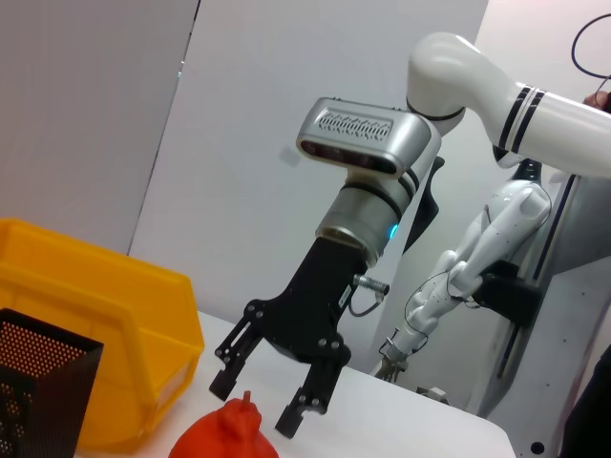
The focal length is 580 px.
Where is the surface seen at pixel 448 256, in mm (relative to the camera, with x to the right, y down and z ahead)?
(566, 95, 2213)

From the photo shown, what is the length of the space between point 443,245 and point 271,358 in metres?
1.91

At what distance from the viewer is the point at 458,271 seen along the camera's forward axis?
2009mm

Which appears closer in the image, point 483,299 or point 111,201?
point 111,201

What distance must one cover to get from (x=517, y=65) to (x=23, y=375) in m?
2.48

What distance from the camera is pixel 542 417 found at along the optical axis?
208.4 centimetres

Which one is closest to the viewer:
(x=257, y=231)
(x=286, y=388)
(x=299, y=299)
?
(x=299, y=299)

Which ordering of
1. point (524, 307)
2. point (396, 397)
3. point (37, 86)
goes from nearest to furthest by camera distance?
point (37, 86) < point (396, 397) < point (524, 307)

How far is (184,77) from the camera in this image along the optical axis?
87.0cm

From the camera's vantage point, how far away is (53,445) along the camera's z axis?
0.34 meters

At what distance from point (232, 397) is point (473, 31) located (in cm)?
59.2

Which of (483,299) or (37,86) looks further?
(483,299)

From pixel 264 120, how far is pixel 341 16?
183mm

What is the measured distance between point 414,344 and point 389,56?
145.2cm

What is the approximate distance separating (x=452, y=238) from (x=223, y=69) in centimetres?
187.9

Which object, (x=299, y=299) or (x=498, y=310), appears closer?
(x=299, y=299)

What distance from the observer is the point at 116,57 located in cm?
70.3

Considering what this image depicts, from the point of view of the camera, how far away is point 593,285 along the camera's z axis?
202.6 centimetres

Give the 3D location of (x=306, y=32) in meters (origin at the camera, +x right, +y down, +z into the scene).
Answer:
(0.011, -0.287, 0.845)

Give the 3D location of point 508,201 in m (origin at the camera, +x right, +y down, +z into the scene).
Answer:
(0.694, -0.098, 1.944)

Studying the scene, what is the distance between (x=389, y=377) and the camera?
2.19 meters

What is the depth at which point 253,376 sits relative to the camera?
0.69m

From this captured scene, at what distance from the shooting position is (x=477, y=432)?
737 millimetres
